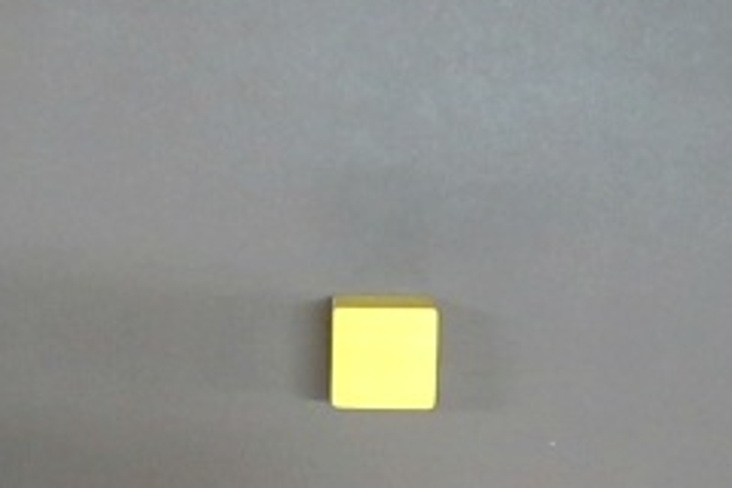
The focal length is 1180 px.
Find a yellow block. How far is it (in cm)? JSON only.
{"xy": [382, 355], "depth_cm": 56.8}
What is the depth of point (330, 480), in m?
0.619
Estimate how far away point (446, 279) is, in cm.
60.3
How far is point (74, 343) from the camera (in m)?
0.603
